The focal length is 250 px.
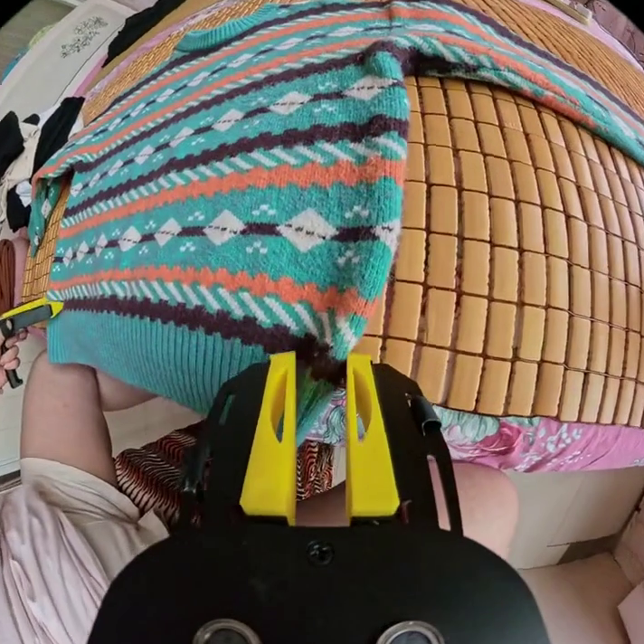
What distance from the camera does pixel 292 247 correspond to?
5.94 inches

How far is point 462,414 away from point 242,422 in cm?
13.1

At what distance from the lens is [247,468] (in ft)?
0.21

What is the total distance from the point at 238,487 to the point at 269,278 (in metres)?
0.12

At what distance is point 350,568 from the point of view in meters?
0.04

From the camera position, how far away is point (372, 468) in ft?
0.21

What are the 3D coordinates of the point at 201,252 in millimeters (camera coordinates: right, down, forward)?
(-86, -51, 168)

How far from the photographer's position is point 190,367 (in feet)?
0.53

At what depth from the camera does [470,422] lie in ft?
0.44

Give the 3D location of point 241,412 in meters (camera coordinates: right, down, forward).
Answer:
(-0.028, 0.031, 0.081)

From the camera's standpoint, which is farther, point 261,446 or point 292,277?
point 292,277

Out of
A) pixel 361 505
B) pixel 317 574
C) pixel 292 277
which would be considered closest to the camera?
pixel 317 574

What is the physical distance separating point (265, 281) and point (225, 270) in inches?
1.26

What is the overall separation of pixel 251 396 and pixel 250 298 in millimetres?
79

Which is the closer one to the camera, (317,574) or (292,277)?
(317,574)

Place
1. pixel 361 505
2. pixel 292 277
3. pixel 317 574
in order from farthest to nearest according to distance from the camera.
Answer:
pixel 292 277
pixel 361 505
pixel 317 574

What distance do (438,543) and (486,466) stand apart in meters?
0.16

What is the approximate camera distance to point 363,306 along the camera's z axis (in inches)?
5.27

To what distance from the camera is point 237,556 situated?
36 millimetres

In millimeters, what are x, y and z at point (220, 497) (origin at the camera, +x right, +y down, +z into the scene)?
(-28, 46, 54)

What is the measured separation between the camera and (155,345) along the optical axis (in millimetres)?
172
